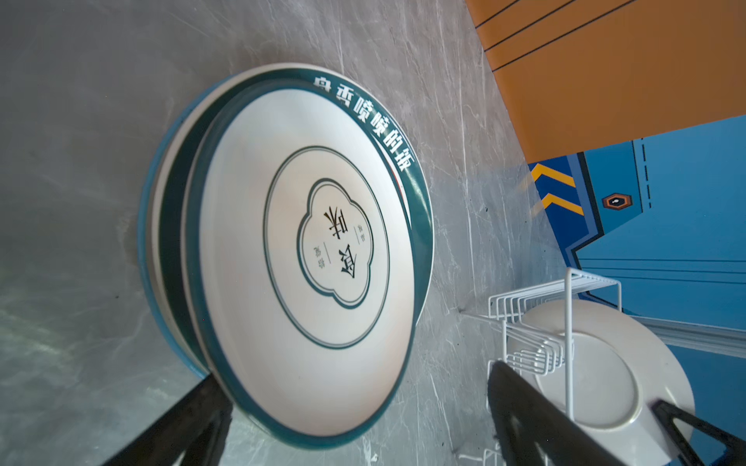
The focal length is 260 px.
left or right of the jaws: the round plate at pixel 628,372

Right.

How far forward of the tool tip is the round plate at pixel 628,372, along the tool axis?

Roughly 5.1 in.

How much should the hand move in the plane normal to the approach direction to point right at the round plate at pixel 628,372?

11.8 in to the right, 7.1 in down.

